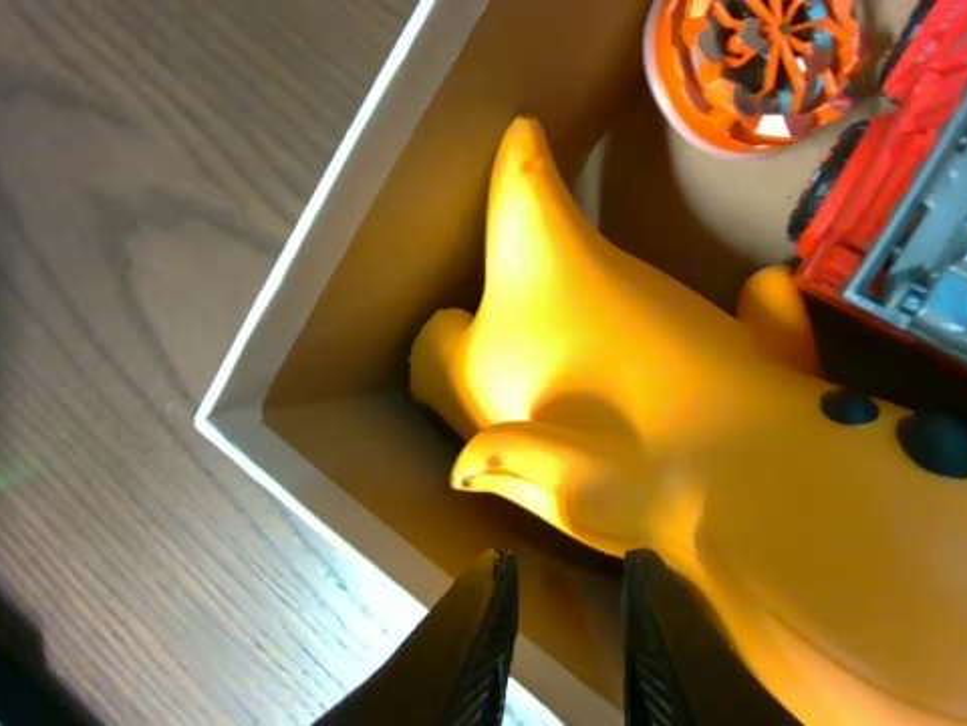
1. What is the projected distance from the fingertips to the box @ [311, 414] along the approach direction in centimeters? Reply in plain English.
Projected onto the approach axis, the distance from the fingertips to the box @ [311, 414] comes to 4.3 centimetres.
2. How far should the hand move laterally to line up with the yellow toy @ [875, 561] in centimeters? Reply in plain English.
Compared with the fingertips, the yellow toy @ [875, 561] sits off to the side by 4.8 centimetres to the right.
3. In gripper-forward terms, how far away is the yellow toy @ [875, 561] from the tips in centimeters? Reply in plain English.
Along where the gripper points, the separation between its tips and the yellow toy @ [875, 561] is 0.7 centimetres.
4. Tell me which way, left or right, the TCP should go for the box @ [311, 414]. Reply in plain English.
In this image, the box @ [311, 414] sits on the gripper's left.
